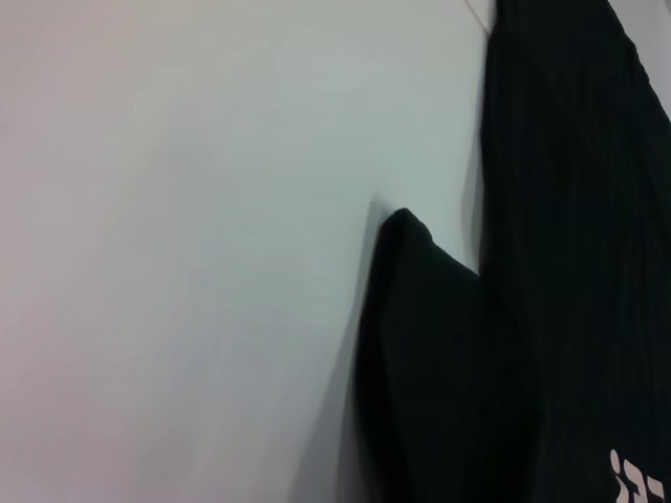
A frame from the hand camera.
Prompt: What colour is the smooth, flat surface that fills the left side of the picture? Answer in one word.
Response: White

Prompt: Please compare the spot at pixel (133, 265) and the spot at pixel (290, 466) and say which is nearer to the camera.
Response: spot at pixel (133, 265)

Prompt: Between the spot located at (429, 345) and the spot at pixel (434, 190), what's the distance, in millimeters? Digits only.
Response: 73

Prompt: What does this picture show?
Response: A piece of black fabric with a white print near its edge lies on a plain, pale surface.

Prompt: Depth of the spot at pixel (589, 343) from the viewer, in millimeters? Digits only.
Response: 382

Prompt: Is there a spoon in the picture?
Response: No, there is no spoon in view.

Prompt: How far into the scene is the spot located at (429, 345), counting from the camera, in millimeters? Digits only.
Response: 253

